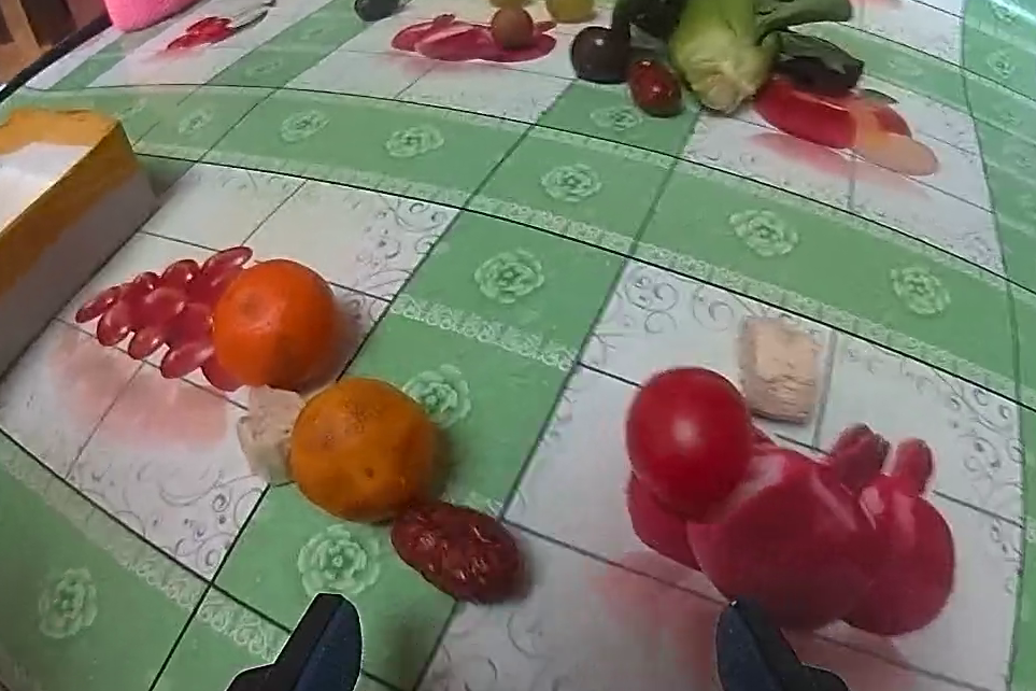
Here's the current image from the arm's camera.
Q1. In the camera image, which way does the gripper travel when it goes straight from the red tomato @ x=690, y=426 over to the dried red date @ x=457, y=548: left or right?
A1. left

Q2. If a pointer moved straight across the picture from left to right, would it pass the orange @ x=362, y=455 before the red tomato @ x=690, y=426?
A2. yes

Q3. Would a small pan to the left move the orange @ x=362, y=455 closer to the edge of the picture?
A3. no

